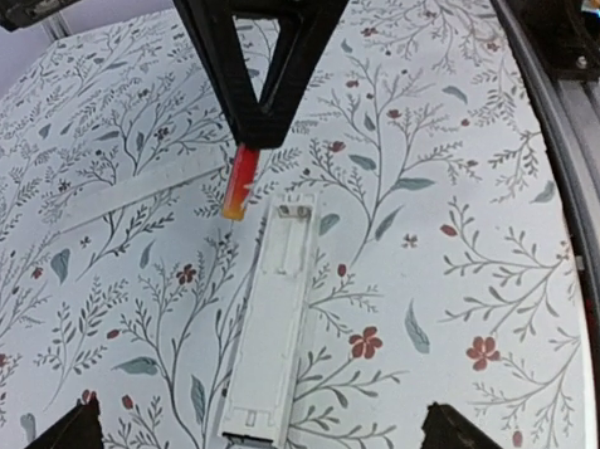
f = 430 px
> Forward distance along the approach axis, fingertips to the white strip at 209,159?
26.0 cm in the pointing direction.
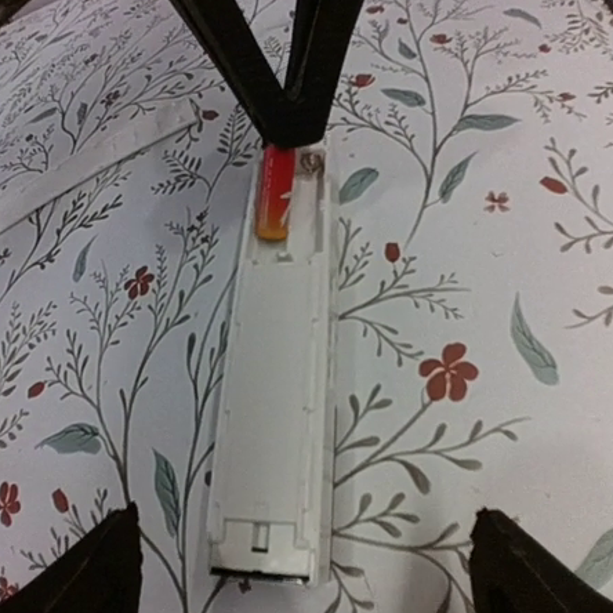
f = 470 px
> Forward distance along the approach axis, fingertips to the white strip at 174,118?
18.9 cm in the pointing direction.
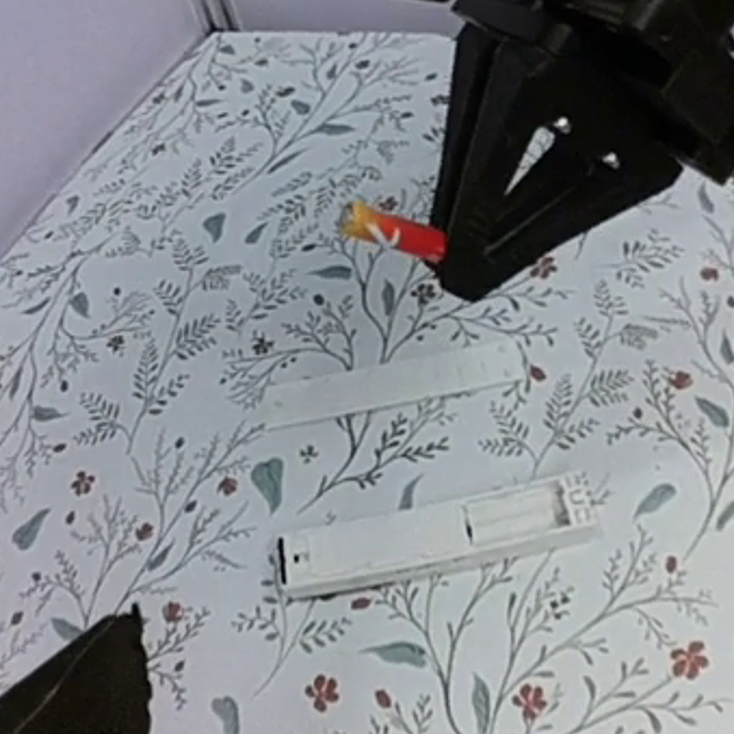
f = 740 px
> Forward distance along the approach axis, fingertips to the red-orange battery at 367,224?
13.1 cm in the pointing direction.
